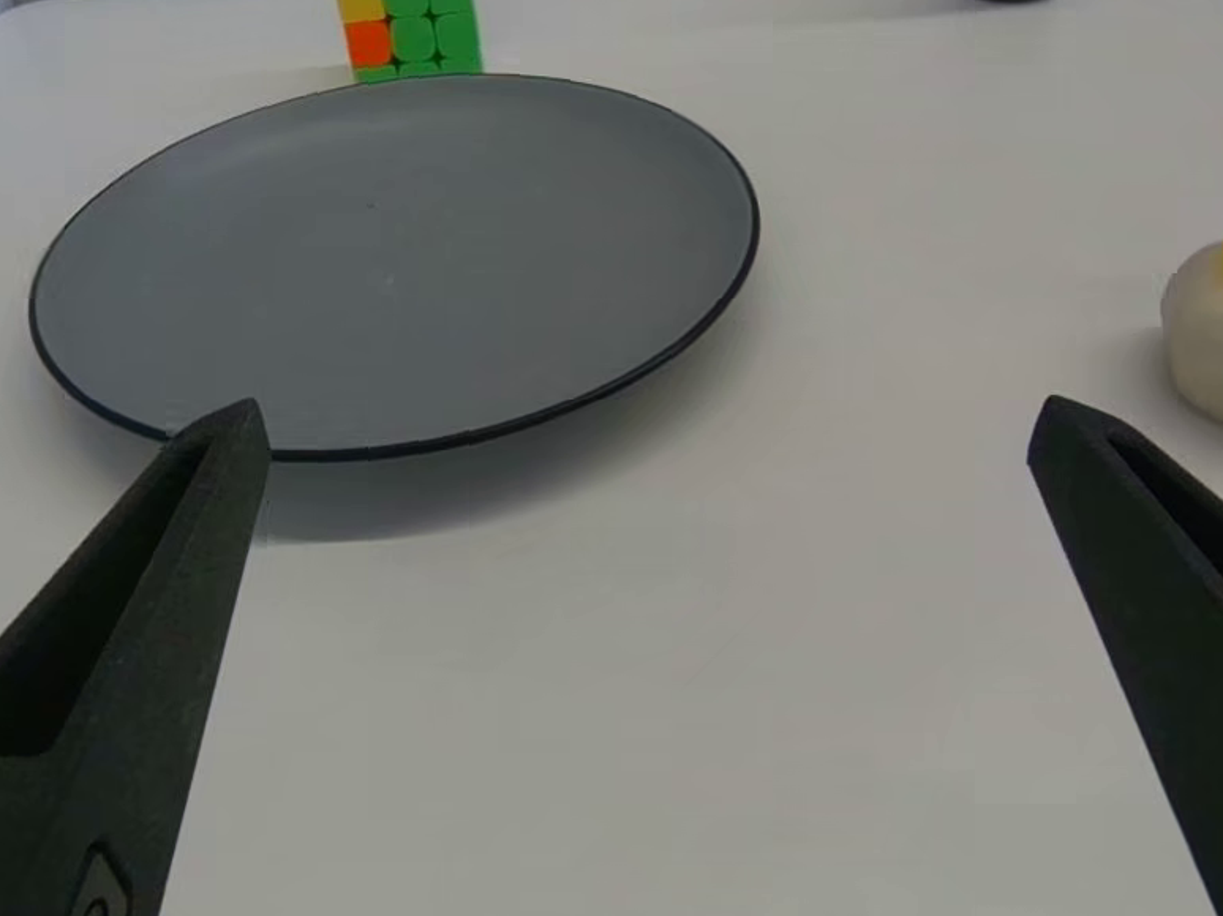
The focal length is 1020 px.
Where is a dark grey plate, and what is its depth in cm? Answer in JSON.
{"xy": [419, 255], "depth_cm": 33.9}
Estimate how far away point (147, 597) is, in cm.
8.6
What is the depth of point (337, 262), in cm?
33.6
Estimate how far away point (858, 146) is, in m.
0.391
